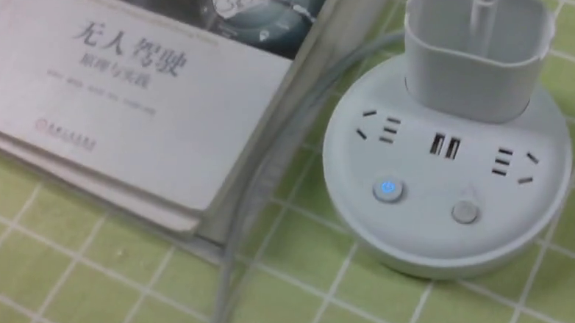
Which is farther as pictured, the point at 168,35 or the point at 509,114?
the point at 168,35

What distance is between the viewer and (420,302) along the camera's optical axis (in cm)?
35.1

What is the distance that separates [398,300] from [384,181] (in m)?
0.066

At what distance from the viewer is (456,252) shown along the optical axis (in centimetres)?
33.0

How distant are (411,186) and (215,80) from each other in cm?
12.5

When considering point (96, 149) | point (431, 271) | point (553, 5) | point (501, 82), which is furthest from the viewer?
point (553, 5)

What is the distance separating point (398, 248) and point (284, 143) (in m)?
0.101

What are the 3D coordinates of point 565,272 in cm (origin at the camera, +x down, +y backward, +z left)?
(6.0, -34.3, -14.9)

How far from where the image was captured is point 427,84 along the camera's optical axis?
343 mm

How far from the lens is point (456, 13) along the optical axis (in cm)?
33.0

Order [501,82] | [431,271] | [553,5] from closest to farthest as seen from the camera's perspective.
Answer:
[501,82], [431,271], [553,5]

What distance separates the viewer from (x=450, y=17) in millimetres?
331

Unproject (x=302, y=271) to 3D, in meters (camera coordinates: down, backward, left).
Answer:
(0.062, -0.369, -0.008)

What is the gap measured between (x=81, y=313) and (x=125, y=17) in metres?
0.172

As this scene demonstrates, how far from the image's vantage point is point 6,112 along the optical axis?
401 millimetres

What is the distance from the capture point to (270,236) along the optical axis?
1.248 ft

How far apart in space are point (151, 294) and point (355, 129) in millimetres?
146

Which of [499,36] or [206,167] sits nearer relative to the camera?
[499,36]

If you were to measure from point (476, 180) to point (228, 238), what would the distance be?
0.456 feet

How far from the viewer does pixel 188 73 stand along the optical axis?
389mm

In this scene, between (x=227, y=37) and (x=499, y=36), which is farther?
(x=227, y=37)

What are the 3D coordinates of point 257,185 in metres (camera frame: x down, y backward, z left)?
(0.014, -0.387, 0.017)

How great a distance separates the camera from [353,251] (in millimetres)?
369
